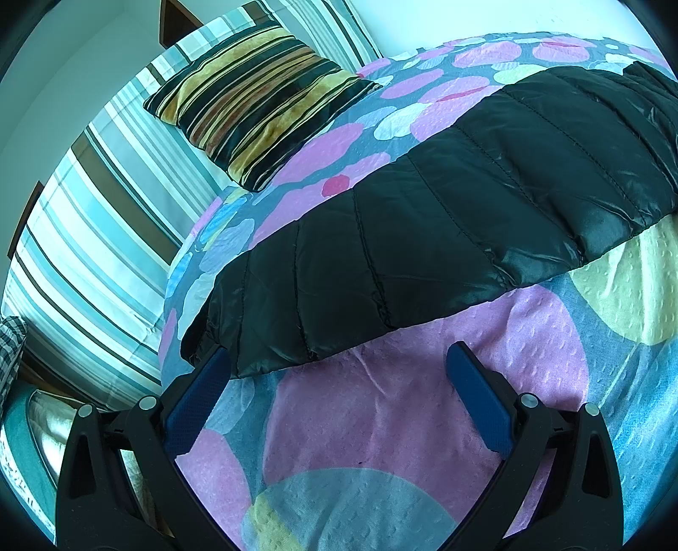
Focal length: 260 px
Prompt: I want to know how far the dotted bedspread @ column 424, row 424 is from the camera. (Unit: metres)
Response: 0.087 metres

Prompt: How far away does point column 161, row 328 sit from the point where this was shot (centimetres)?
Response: 56.2 centimetres

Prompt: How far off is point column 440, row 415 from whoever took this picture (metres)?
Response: 0.086 metres

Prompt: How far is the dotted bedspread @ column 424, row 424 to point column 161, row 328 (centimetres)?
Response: 69.8 centimetres

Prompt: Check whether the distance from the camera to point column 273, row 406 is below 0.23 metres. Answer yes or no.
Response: yes

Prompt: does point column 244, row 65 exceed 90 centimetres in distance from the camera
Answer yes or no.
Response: no

